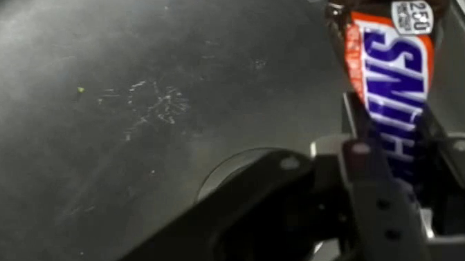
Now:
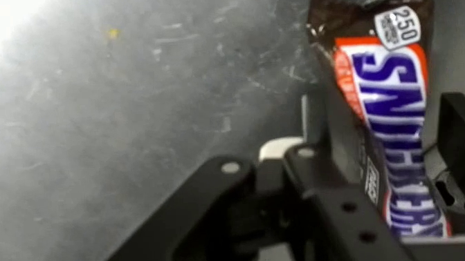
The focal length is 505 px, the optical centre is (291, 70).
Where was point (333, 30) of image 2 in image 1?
moved
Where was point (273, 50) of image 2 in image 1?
[155, 106]
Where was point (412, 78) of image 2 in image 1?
moved
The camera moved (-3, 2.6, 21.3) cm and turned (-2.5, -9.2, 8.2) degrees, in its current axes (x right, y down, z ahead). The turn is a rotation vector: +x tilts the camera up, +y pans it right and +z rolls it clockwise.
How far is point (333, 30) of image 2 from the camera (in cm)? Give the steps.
Same point in image 1: it moved, so can't triangulate
Depth ≈ 14.9 cm
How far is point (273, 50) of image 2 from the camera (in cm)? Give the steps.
Same point in image 1: (155, 106)
Lens distortion: small
With the camera's turn undone = (155, 106) rotated by (2.5, 9.2, -8.2) degrees = (244, 96)
Disparity in y = 96 - 50 = 46 px
Pixels from centre = 96 - 70 = 26 px
Depth = (focal length × move down - pixels from centre × move ahead) / disparity = (505 × 2.6 - 26 × 21.3) / 46 = (1313 - 553.8) / 46 = 759.2 / 46 = 16.5 cm
